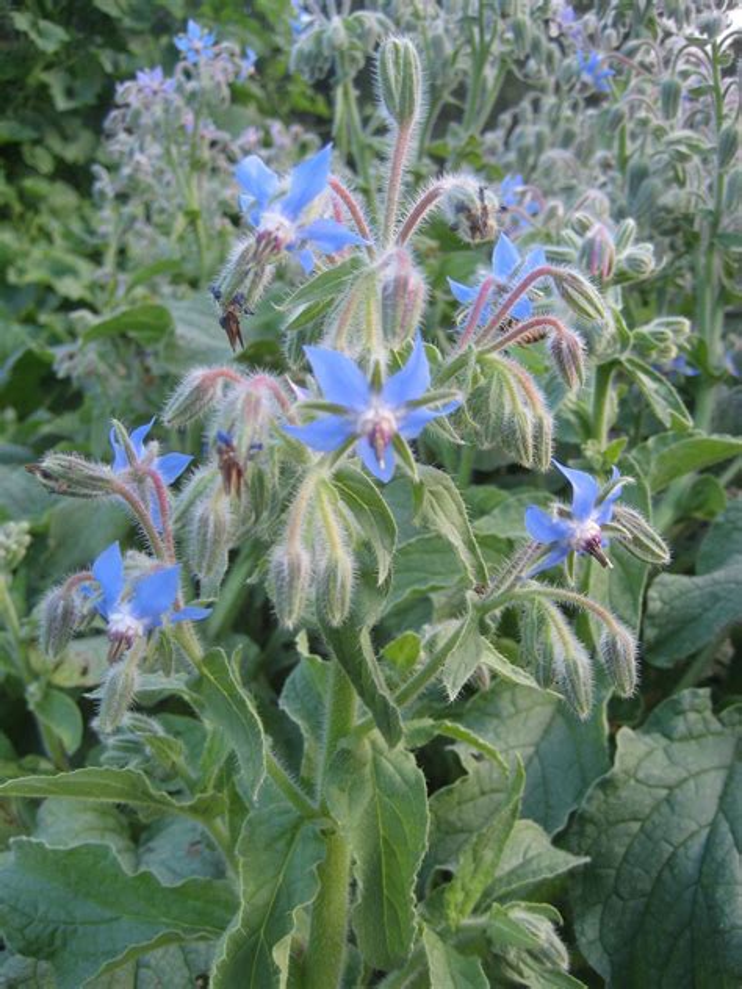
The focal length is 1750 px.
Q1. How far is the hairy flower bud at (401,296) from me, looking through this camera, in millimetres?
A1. 265 mm

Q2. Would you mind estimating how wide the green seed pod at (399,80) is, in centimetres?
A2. 0.7 cm

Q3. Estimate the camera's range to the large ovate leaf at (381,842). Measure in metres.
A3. 0.303 m

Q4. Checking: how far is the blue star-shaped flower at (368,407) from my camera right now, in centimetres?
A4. 25.8 cm

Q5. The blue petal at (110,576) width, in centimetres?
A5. 0.5 cm

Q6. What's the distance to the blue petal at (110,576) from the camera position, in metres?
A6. 0.283 m

